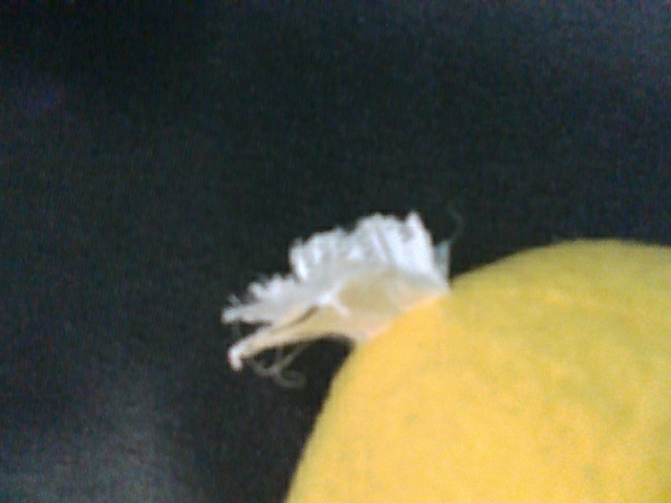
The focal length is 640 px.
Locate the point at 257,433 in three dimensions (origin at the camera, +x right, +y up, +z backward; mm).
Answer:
(-12, -26, -93)

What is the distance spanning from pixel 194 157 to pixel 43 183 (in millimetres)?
22

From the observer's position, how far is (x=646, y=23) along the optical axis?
0.093 meters

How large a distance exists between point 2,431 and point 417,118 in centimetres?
7.5

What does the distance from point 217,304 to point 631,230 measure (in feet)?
0.199

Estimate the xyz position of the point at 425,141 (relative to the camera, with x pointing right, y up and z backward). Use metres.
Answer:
(0.013, 0.016, -0.093)

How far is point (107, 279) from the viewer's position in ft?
0.305

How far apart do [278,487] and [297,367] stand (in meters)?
0.018

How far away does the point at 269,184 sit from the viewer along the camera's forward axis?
0.304 feet

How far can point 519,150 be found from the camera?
0.304 feet

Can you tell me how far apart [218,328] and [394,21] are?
51 mm

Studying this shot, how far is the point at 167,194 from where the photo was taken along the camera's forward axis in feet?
0.305

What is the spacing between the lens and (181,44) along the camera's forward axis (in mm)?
93

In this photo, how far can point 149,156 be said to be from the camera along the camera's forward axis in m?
0.093

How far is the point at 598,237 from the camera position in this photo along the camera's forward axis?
93mm

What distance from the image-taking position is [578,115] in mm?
93

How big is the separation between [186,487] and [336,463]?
47 mm

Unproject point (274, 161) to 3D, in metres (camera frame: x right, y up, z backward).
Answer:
(-0.009, 0.013, -0.093)
